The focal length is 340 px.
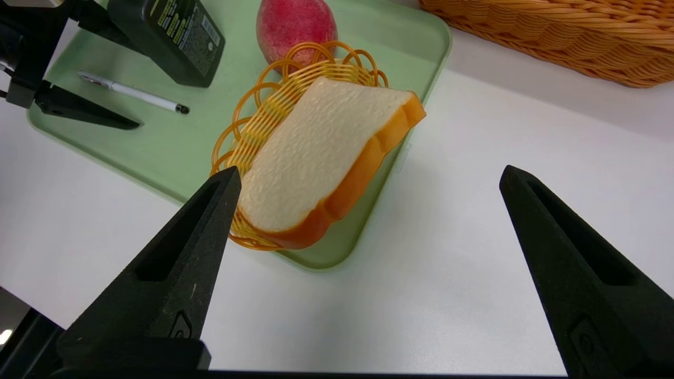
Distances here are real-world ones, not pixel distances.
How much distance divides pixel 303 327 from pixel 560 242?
0.236 m

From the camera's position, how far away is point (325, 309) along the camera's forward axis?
279 millimetres

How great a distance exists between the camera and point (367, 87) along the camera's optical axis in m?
0.247

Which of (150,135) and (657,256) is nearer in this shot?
(657,256)

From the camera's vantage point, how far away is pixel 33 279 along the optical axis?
317 millimetres

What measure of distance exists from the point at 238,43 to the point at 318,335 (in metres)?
0.298

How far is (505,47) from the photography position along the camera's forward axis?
324mm

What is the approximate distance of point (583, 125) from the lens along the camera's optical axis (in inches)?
11.61

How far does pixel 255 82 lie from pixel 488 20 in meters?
0.223

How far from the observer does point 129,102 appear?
0.355 meters

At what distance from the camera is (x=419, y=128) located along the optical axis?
0.312 metres

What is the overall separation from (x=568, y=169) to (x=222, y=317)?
0.318m

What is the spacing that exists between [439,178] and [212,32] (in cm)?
25.8

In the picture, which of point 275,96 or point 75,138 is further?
point 75,138

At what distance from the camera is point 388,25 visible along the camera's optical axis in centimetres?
34.2

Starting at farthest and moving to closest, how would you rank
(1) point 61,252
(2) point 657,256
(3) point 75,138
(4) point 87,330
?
1. (3) point 75,138
2. (1) point 61,252
3. (2) point 657,256
4. (4) point 87,330

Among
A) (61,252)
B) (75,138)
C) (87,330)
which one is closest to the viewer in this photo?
(87,330)

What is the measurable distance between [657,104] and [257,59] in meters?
0.368

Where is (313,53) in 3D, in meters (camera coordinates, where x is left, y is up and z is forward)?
(0.022, 0.117, 0.288)

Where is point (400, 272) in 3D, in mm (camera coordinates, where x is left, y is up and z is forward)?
(-50, -66, 280)

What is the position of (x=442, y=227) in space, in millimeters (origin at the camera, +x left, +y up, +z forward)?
(-86, -30, 286)

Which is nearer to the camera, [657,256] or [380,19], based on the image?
[657,256]

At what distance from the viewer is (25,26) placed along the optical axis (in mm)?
270
